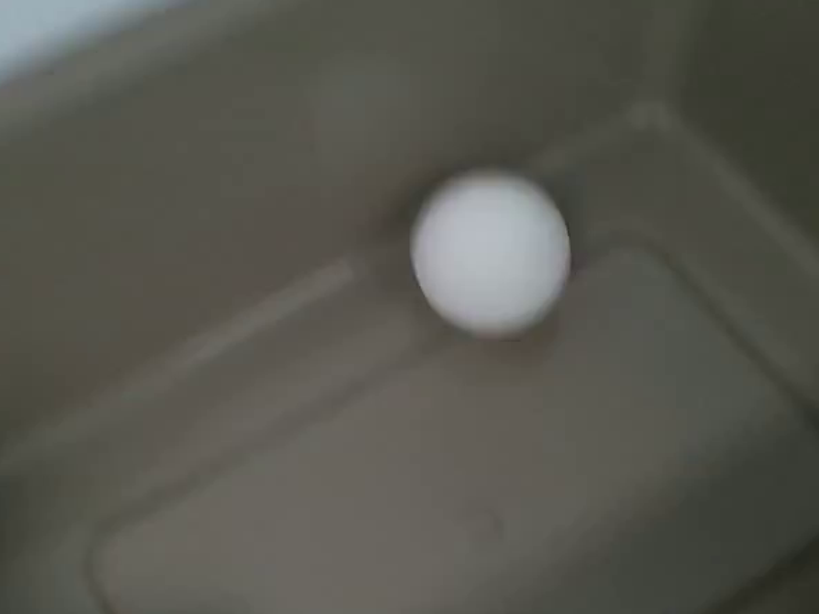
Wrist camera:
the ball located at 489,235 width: 4.0 cm
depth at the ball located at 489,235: 31.2 cm
